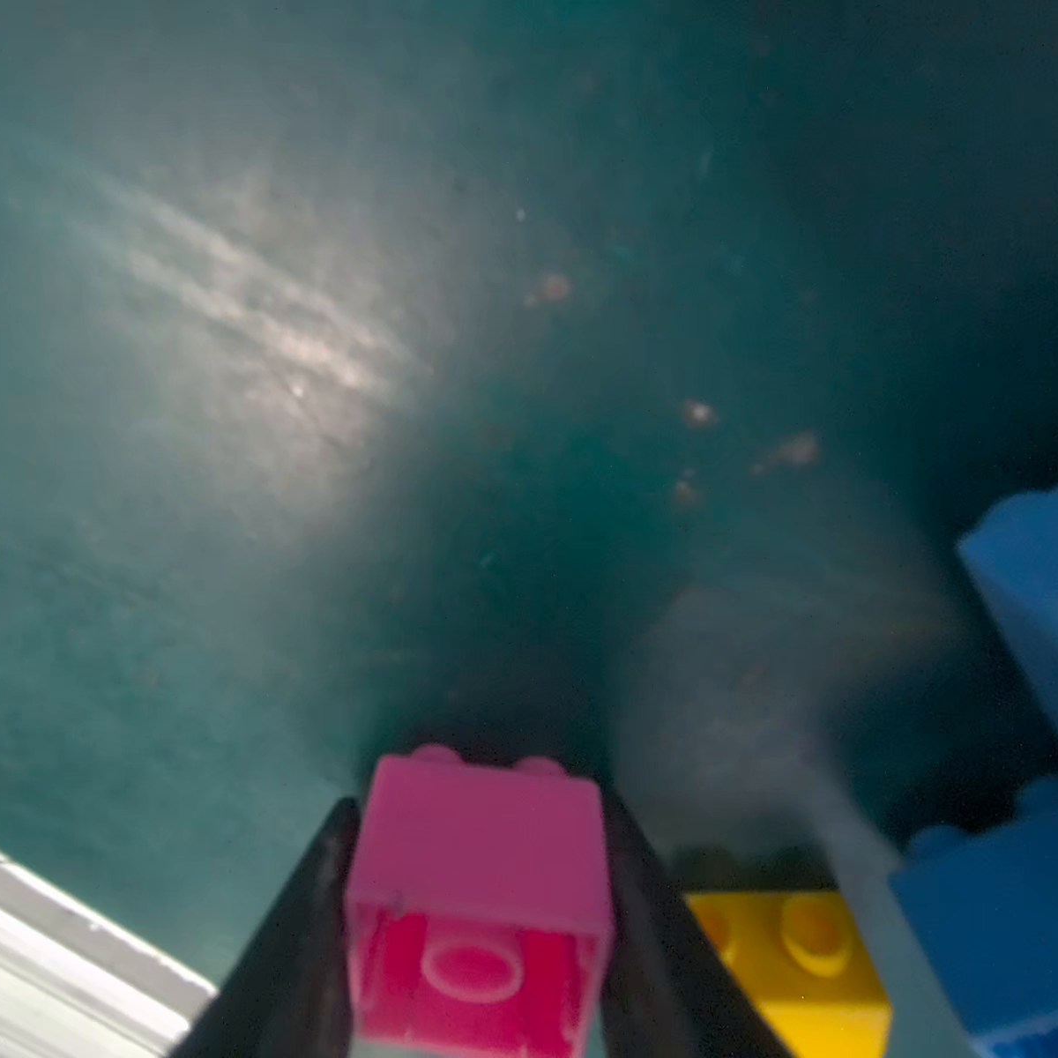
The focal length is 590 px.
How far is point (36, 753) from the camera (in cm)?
10.1
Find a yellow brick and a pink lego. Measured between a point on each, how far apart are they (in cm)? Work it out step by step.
Yellow brick: pixel (786, 938), depth ≈ 8.9 cm
Pink lego: pixel (480, 894), depth ≈ 7.0 cm
Gap across the image ≈ 5.0 cm
Depth gap = 8.9 - 7.0 = 1.9 cm
Straight-line distance = sqrt(gap across the image^2 + depth gap^2) = sqrt(5.0^2 + 1.9^2) = 5.3 cm
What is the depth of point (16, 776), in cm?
10.4
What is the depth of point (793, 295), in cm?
6.1
